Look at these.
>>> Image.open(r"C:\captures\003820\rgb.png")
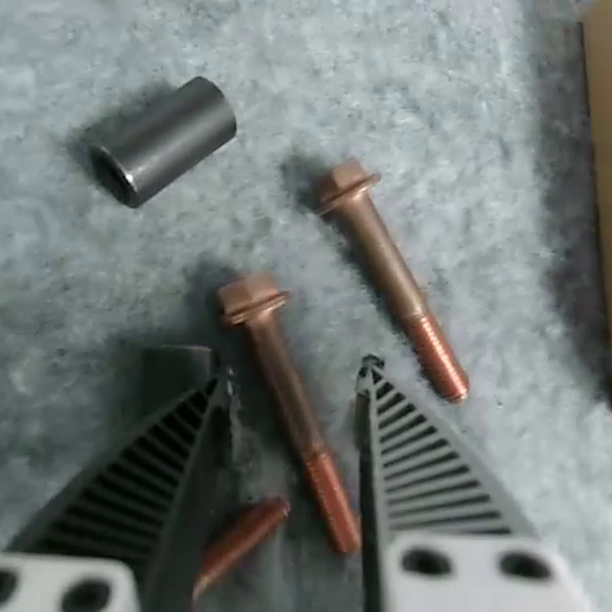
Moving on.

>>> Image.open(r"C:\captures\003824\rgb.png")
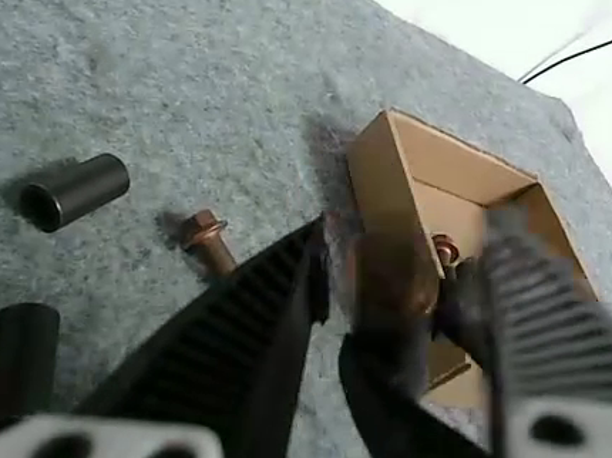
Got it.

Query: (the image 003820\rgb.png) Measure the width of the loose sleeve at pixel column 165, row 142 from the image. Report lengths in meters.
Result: Approximately 0.019m.
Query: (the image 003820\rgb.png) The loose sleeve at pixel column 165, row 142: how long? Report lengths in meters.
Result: Approximately 0.037m.
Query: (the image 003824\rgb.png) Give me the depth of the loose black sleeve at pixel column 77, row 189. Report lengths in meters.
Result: Approximately 0.221m.
